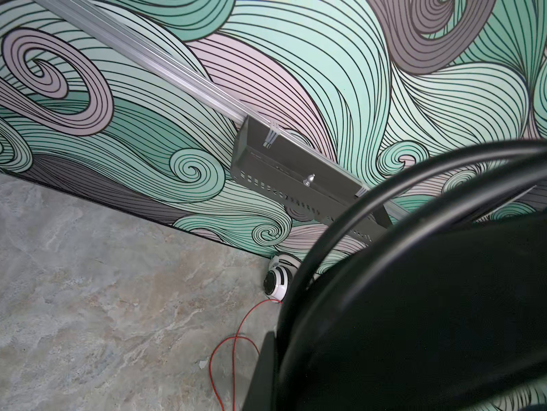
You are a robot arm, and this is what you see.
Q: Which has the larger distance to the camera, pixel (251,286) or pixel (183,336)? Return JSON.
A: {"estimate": "pixel (251,286)"}
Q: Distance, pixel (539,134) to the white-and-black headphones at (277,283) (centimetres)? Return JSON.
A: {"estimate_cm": 73.9}
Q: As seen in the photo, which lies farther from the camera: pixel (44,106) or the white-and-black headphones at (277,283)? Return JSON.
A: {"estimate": "white-and-black headphones at (277,283)"}
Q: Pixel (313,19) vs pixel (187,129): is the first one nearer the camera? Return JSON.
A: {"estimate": true}
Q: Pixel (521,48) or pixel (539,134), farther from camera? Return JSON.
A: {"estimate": "pixel (539,134)"}
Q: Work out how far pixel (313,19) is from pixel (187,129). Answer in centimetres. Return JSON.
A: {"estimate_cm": 31.4}
